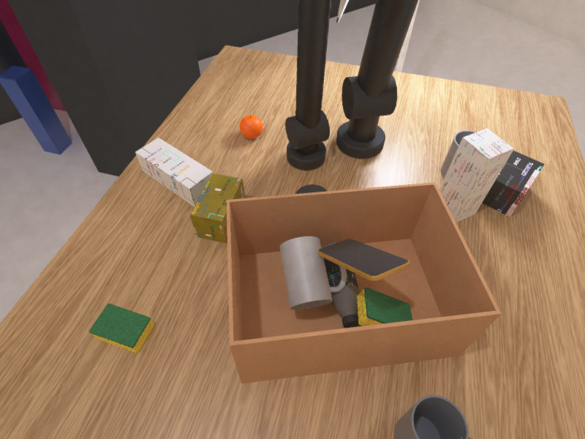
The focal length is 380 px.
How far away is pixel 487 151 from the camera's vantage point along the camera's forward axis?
0.717 metres

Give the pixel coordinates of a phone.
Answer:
[363, 259]

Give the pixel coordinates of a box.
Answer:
(174, 170)

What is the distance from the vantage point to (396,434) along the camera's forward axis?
1.880ft

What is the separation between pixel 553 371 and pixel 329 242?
45.1cm

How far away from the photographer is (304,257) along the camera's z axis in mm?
657

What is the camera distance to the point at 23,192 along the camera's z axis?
84.03 inches

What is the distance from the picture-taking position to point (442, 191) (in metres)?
0.848

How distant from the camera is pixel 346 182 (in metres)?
0.933

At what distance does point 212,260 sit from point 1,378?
1.308 feet

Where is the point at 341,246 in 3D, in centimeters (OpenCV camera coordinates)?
(8.6, 4.8, 66.5)

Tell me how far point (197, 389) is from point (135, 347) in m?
0.130

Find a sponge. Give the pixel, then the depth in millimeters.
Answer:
[381,309], 645 millimeters

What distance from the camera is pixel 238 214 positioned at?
690mm

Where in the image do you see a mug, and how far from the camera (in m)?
(307, 274), 0.646 m

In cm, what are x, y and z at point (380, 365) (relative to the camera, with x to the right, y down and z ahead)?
(15.1, 25.0, 65.3)

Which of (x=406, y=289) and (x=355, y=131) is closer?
(x=406, y=289)

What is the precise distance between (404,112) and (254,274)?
0.683 meters

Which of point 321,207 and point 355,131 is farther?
point 355,131

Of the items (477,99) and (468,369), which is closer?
(468,369)

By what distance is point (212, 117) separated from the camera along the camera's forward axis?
109.1 cm
